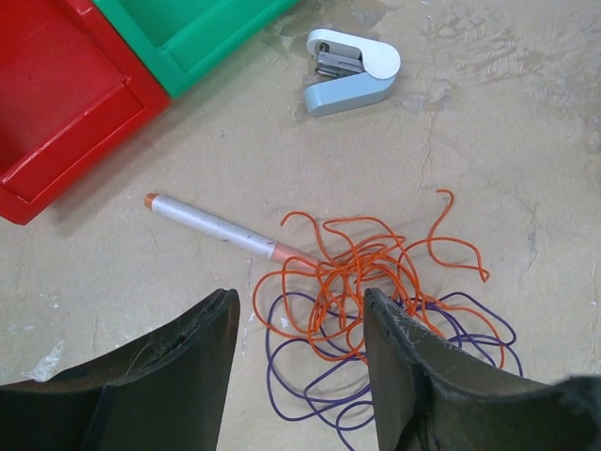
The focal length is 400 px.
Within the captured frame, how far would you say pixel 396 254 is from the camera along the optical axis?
0.924 ft

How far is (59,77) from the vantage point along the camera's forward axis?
0.289 metres

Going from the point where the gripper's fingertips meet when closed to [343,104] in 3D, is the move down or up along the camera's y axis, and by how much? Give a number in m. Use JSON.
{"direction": "up", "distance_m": 0.110}

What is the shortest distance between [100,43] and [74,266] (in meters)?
0.142

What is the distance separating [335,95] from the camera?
0.892 ft

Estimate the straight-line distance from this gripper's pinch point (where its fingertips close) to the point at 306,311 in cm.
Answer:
13.1

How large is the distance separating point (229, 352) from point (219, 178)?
17.2cm

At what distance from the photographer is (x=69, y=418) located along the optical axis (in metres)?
0.049

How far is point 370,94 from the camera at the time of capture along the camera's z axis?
274 mm

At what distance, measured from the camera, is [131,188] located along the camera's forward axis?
28.3 cm

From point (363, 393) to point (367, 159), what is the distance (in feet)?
0.529

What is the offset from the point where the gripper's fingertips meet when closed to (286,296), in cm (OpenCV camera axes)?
(-0.8, 2.0, 11.9)

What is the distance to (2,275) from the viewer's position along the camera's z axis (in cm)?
27.3

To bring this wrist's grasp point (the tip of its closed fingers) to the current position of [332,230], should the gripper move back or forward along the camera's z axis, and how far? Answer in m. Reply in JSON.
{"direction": "forward", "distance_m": 0.131}

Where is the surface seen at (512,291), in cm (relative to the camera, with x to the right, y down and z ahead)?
(15.2, 4.7, 28.0)

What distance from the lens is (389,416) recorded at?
0.311 ft

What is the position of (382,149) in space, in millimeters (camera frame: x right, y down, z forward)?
(60, -55, 291)

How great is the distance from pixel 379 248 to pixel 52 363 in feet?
0.751

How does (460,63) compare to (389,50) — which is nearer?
(389,50)

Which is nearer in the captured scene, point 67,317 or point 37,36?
point 67,317

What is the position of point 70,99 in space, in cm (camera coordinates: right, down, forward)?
(-15.9, -8.8, 28.8)

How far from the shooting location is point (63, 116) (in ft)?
0.937

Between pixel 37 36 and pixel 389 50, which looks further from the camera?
pixel 37 36

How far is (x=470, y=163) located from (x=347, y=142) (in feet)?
0.301
